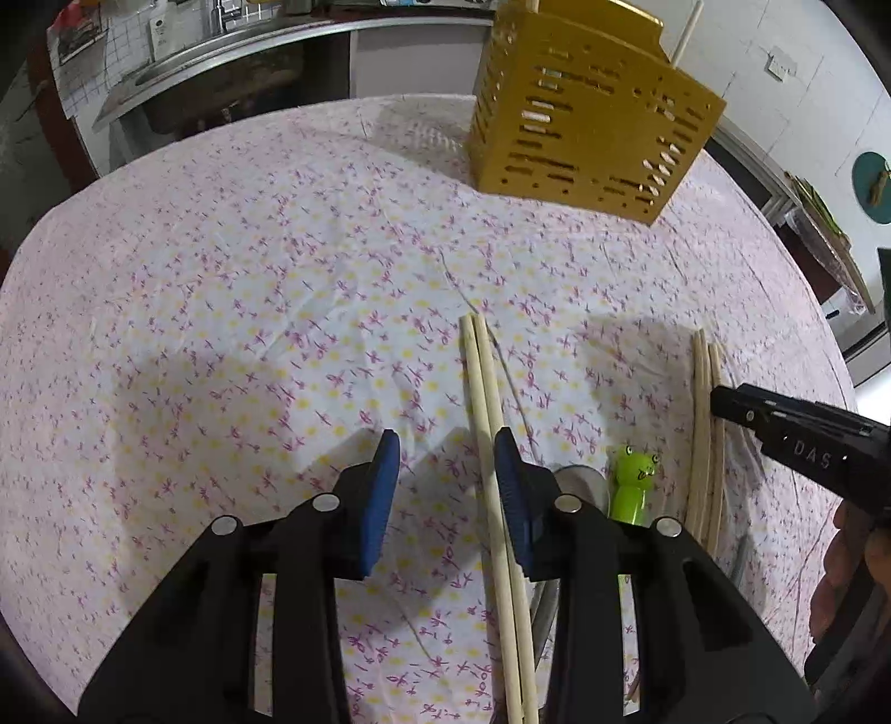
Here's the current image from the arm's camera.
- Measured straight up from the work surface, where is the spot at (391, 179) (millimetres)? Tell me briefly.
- Measured up from the work surface, the spot at (391, 179) is at 0 mm.
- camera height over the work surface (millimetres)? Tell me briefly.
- The lens's height over the work surface is 137 mm.
